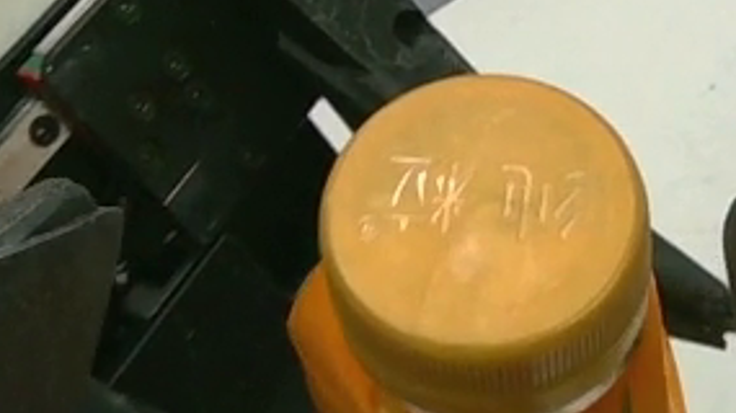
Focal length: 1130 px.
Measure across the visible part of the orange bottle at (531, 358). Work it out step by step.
Real size ≈ 4.7 cm
Endpoints: (313, 397), (664, 335)
Apparent size = sqrt((664 - 313)^2 + (397 - 335)^2) = 356 px
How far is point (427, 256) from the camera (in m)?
0.128
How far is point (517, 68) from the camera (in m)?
0.764
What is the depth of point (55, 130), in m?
0.195
